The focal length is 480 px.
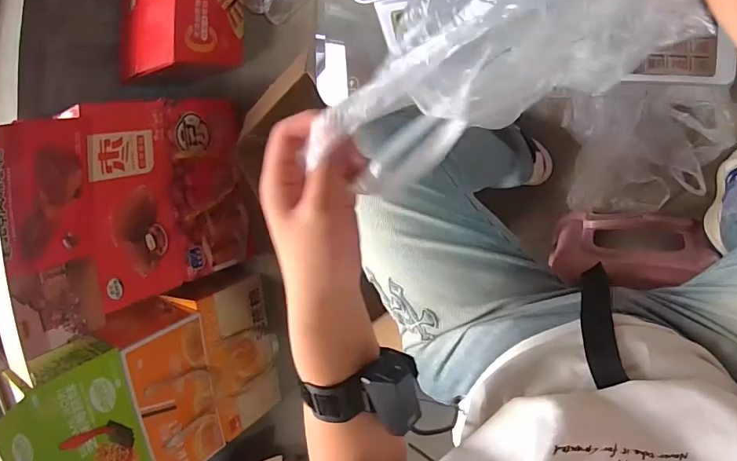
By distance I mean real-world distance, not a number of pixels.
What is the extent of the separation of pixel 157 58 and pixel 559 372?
107.4 cm

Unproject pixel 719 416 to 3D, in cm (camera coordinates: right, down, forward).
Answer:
(22.7, 12.3, 23.8)

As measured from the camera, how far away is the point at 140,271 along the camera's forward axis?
37.77 inches

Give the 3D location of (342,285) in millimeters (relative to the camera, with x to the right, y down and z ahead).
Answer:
(-18, 38, 332)

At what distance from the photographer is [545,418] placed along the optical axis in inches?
12.15

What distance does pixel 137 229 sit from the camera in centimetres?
96.3

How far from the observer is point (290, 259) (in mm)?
318

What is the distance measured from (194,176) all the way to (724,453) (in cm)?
112.6

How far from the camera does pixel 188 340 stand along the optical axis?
3.459ft

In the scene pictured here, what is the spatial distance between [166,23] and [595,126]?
96.0 cm

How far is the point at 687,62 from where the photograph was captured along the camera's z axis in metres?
0.337

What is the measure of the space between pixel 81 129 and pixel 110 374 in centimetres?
47.9

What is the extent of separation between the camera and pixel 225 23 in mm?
1153

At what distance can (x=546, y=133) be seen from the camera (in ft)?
2.799

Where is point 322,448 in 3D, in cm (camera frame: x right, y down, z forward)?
(-4.6, 18.7, 38.9)

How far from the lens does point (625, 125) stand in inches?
26.89
